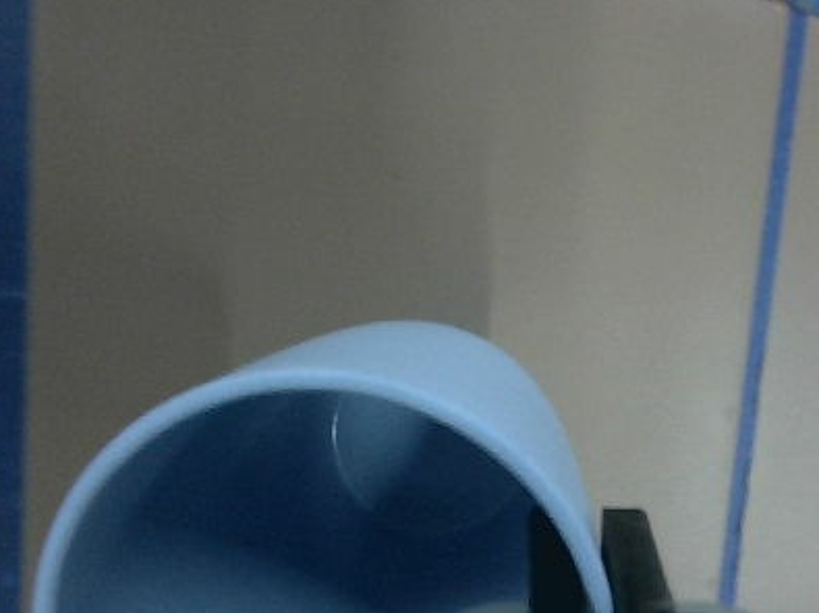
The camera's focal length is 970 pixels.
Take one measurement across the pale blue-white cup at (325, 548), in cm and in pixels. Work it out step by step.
Actual size ≈ 7.3 cm
Endpoints: (43, 559), (596, 538)
Size in the image = sqrt((596 - 43)^2 + (559 - 538)^2) = 553 px
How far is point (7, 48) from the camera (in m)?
0.202
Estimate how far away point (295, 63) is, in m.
0.238
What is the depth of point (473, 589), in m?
0.217
